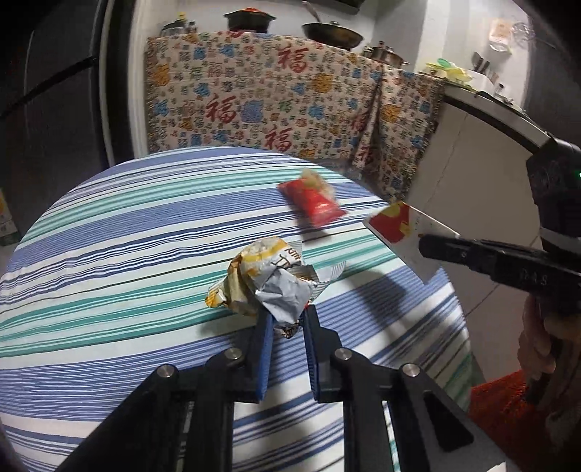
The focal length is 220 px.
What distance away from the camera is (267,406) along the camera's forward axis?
0.422 ft

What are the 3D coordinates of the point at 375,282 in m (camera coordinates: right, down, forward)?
(0.099, 0.038, 0.231)

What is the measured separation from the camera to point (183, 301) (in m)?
0.17

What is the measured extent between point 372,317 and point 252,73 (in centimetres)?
84.3

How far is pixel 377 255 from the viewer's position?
0.867 feet

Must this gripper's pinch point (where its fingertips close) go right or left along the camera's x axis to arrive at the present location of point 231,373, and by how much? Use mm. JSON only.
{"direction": "left", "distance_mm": 19}

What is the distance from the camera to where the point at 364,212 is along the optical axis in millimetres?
335

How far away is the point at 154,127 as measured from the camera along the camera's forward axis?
64.5cm

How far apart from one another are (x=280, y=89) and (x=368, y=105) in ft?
1.36

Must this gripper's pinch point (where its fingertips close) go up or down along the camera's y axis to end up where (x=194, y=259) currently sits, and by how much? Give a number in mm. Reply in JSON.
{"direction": "up", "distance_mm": 24}

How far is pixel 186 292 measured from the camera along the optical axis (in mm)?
182

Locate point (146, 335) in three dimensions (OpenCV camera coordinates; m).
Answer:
(-0.114, 0.071, 0.144)

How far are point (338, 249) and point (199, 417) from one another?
0.772 feet

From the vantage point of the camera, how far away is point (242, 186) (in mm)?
326

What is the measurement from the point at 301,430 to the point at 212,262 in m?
0.17

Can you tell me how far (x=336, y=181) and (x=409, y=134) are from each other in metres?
0.59

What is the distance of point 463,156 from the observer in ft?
1.72

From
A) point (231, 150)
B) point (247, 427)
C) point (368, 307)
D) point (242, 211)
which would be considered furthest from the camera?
point (231, 150)

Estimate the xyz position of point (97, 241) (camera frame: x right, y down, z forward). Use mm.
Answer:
(-229, -9, 196)

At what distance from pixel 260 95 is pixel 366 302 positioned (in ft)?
2.67

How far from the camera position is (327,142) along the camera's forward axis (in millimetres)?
920

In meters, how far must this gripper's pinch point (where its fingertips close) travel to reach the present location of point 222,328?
0.07

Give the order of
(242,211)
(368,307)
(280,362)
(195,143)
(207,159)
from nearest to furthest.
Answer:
(280,362) < (368,307) < (242,211) < (207,159) < (195,143)

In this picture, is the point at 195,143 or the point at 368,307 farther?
the point at 195,143

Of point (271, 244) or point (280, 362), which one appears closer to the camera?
point (271, 244)

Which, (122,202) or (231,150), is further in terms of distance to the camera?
(231,150)

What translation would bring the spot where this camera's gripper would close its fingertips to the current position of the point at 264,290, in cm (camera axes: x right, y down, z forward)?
(-1.1, -1.4, -2.3)
